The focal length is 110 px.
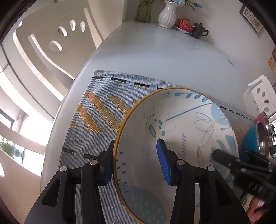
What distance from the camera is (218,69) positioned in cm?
28.6

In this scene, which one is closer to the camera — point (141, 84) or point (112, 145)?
point (112, 145)

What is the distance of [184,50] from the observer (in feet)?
0.945

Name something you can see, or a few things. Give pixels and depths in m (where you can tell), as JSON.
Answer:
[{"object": "red cup", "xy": [184, 23]}, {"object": "large white bowl", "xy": [181, 120], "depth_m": 0.148}, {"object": "white vase", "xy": [166, 15]}, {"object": "dark mug", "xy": [198, 31]}, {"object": "blue-grey placemat", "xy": [103, 110], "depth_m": 0.144}]

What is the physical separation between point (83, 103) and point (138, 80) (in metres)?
0.100

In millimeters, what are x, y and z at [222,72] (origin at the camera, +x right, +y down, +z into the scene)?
(339, -170, 291)

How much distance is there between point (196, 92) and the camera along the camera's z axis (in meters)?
0.148

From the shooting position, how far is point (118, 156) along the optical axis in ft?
0.303

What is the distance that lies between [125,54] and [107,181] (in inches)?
9.54

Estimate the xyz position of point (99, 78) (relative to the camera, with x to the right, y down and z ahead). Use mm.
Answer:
(-64, -63, 168)

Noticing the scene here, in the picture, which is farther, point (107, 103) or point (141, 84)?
point (141, 84)

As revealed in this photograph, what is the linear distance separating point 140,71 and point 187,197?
20.1 cm

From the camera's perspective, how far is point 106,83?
16.5 centimetres

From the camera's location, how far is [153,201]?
9.0cm

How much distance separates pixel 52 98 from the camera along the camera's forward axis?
22.9 cm

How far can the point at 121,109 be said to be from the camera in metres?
0.149

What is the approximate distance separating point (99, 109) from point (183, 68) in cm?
21.8
